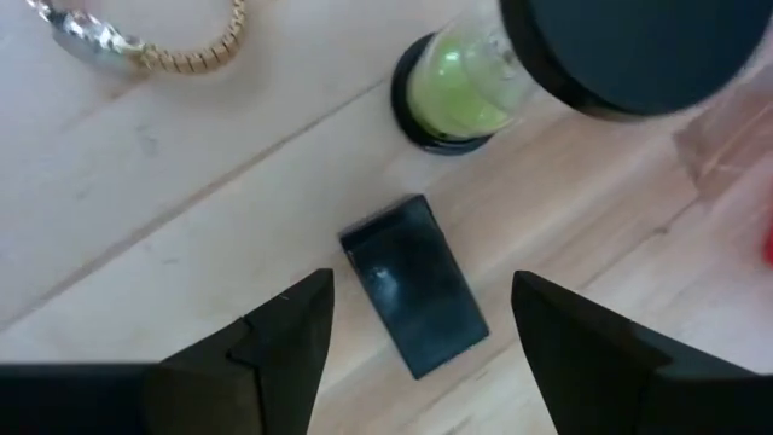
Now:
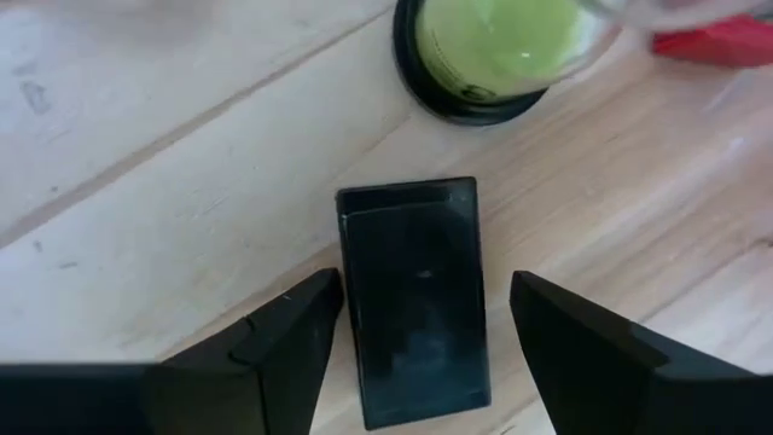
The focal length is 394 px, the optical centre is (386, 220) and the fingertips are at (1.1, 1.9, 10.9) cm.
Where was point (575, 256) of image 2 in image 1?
[523, 247]
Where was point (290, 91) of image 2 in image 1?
[321, 135]
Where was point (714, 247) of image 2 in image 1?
[625, 234]
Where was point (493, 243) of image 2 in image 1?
[466, 237]
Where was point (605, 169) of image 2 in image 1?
[543, 182]
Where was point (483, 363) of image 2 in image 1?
[478, 311]
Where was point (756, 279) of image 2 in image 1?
[658, 257]
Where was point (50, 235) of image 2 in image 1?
[156, 240]
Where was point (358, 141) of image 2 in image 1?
[370, 167]
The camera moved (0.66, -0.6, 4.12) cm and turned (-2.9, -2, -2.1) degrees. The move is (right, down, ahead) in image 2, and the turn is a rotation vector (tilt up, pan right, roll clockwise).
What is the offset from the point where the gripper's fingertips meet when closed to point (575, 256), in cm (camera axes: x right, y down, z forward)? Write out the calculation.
In image 1: (523, 247)
Lens distortion: small
Without the rotation = (523, 247) rotated by (2.9, 2, 2.1) degrees = (538, 233)
Disparity in x = 538 − 575 = -37 px
Pixels from centre = 538 − 386 = 152 px
Depth = (focal length × move right − pixels from centre × move ahead) ÷ disparity = (394 × 0.66 − 152 × 4.12) ÷ (-37) = (260.04 − 626.24) ÷ (-37) = -366.2 ÷ (-37) = 9.9 cm
Right of the camera = (x − centre x) × depth ÷ focal length = (575 − 386) × 9.9 ÷ 394 = 4.7 cm
Down from the camera = (y − centre y) × depth ÷ focal length = (256 − 220) × 9.9 ÷ 394 = 0.9 cm
From the fingertips = (right, down, depth) − fingertips = (4.7, 0.9, 9.9) − (1.1, 1.9, 10.9) = (3.6, -1.0, -1.0) cm
Between the fingers? maybe
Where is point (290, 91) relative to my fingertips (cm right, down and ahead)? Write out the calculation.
In image 1: (321, 135)
Lens distortion: small
Without the rotation = (321, 135) rotated by (2.9, 2, 2.1) degrees = (338, 112)
Disparity in x = 338 − 290 = 48 px
Pixels from centre = 338 − 386 = -48 px
Depth = (focal length × move right − pixels from centre × move ahead) ÷ disparity = (394 × 0.66 − (-48) × 4.12) ÷ 48 = (260.04 − (-197.76)) ÷ 48 = 457.8 ÷ 48 = 9.5 cm
Right of the camera = (x − centre x) × depth ÷ focal length = (290 − 386) × 9.5 ÷ 394 = -2.3 cm
Down from the camera = (y − centre y) × depth ÷ focal length = (91 − 220) × 9.5 ÷ 394 = -3.1 cm
From the fingertips = (right, down, depth) − fingertips = (-2.3, -3.1, 9.5) − (1.1, 1.9, 10.9) = (-3.4, -5.0, -1.4) cm
Between the fingers? no
